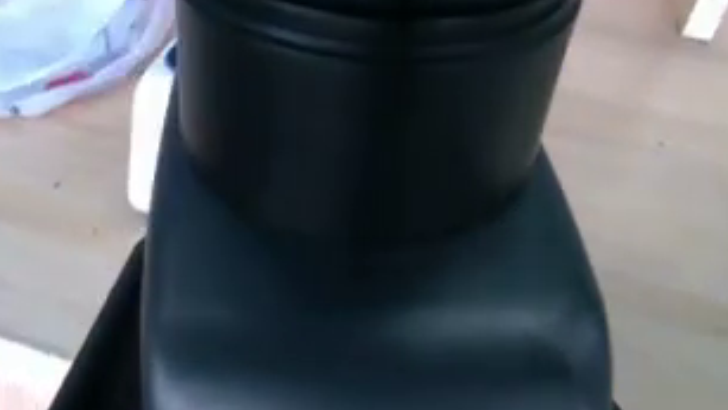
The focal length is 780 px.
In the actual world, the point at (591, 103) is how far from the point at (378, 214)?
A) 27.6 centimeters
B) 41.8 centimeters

B

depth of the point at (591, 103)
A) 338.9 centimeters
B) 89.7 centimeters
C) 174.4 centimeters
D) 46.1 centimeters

D

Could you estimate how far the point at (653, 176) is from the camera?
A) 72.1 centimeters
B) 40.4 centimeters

B

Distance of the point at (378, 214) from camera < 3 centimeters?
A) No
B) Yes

A

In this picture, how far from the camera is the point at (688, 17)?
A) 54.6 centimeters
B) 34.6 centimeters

A

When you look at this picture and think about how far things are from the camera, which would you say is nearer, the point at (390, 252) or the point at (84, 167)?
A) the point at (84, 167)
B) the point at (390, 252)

B

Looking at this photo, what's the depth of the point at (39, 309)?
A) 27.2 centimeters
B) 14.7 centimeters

A

